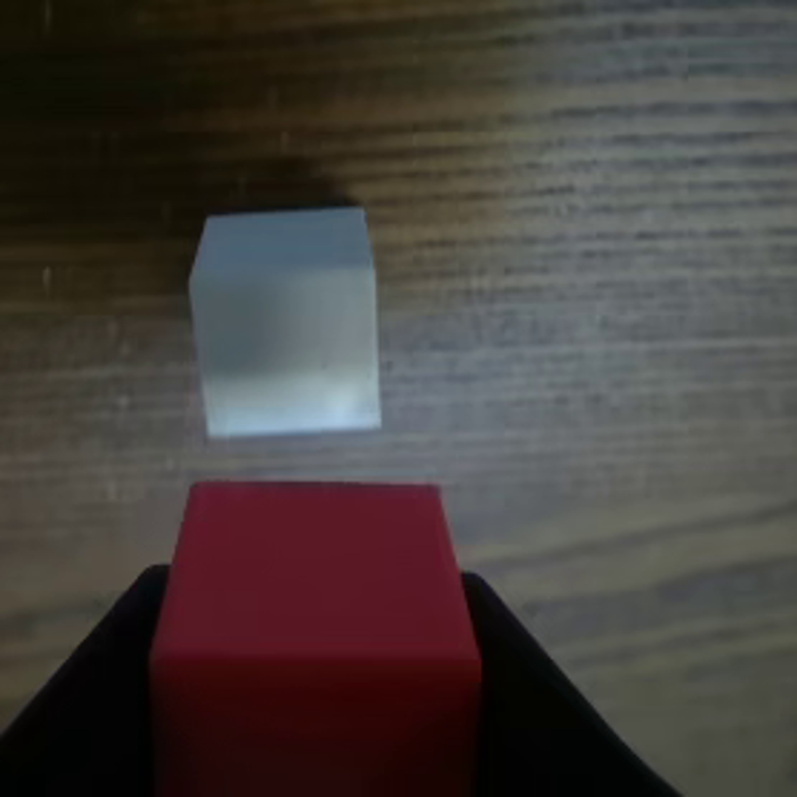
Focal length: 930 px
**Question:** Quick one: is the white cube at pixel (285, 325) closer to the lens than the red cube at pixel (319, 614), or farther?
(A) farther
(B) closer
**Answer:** A

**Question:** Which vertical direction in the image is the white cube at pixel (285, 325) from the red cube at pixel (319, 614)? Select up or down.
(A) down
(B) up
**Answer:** B

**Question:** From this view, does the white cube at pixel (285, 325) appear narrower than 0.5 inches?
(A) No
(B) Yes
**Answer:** A

